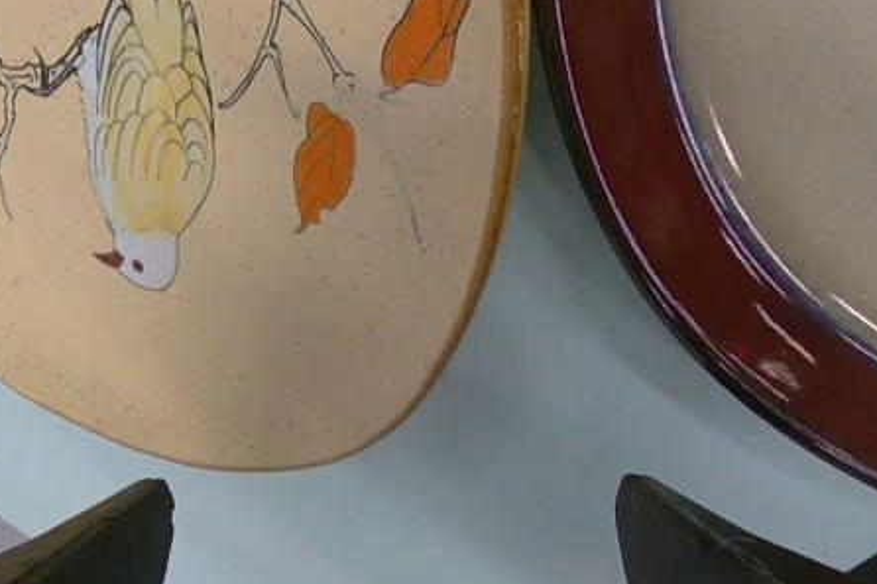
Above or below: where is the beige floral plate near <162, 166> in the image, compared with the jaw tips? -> Above
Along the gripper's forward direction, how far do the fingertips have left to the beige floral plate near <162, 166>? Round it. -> 8 centimetres
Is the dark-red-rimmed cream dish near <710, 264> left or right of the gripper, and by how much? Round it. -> Right by 5 centimetres
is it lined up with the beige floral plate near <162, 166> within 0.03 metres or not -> No
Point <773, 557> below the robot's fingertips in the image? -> Yes
